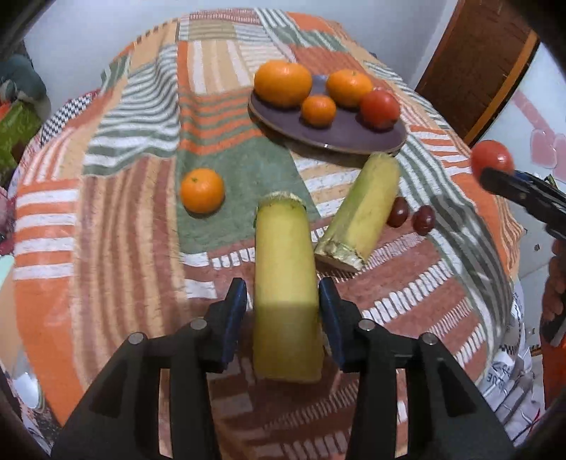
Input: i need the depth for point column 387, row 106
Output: 197 millimeters.
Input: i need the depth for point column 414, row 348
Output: 63 millimeters.
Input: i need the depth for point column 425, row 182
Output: 196 millimeters.
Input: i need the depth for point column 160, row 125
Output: 202 millimeters.
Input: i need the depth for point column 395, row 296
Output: 133 millimeters.
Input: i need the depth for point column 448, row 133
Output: 284 millimeters.
